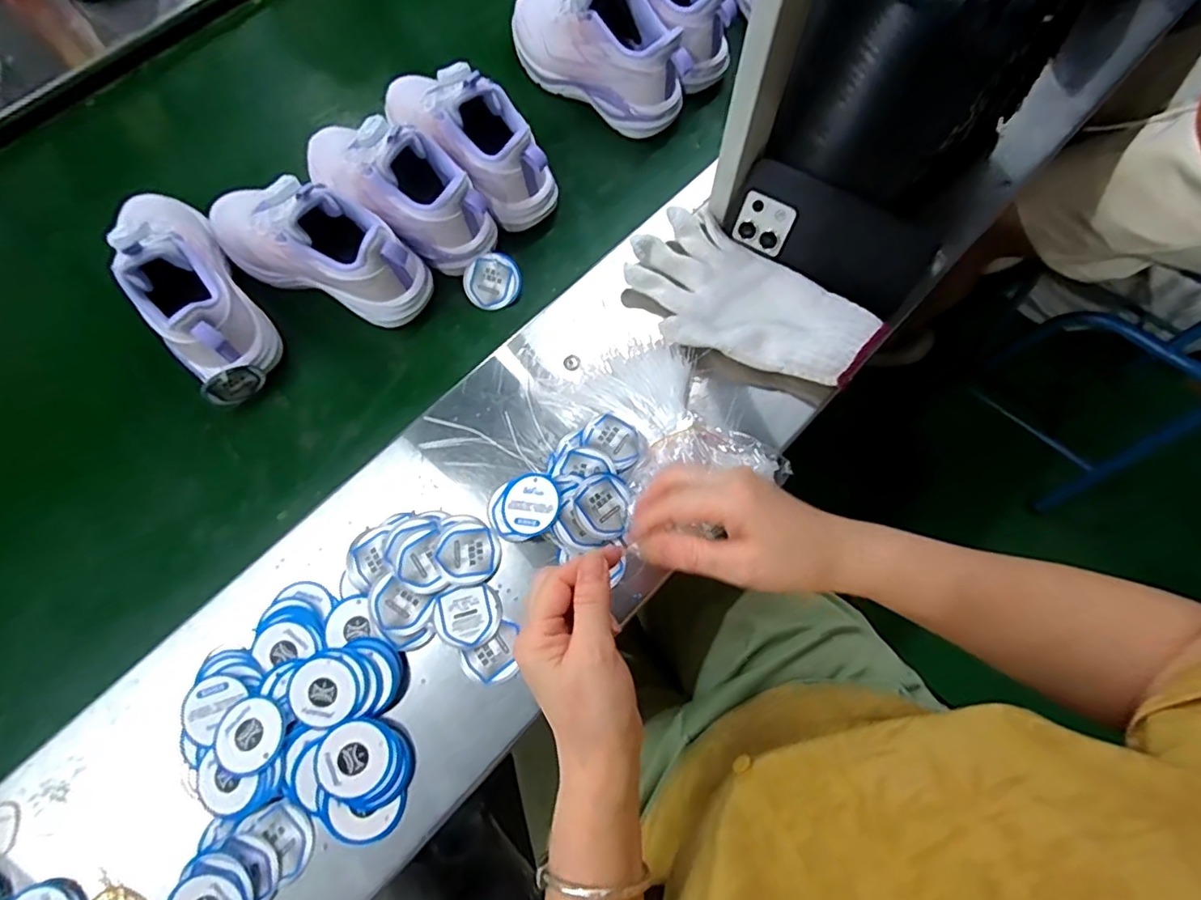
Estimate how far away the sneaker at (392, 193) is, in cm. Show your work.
Edge pixels: (324, 128), (494, 248)
Real span across the view ≈ 18.8 cm
Span in the image = √((494 - 324)² + (248 - 128)²) = 208 px
Focal length ≈ 570 px
Depth = focal length · real span / span in the image = 570 · 18.8 / 208 = 51.5 cm
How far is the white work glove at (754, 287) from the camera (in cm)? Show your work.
Edge pixels: (632, 237), (847, 370)
Real span across the view ≈ 21.3 cm
Span in the image = √((847 - 632)² + (370 - 237)²) = 253 px
Depth = focal length · real span / span in the image = 570 · 21.3 / 253 = 48.0 cm
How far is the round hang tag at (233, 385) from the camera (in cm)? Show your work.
Edge pixels: (206, 399), (263, 373)
Real span across the view ≈ 5.4 cm
Span in the image = √((263 - 206)² + (399 - 373)²) = 63 px
Depth = focal length · real span / span in the image = 570 · 5.4 / 63 = 48.9 cm
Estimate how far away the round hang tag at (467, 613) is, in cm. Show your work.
Edge pixels: (433, 617), (502, 617)
Real span across the view ≈ 5.1 cm
Span in the image = 502 - 433 = 69 px
Depth = focal length · real span / span in the image = 570 · 5.1 / 69 = 42.1 cm
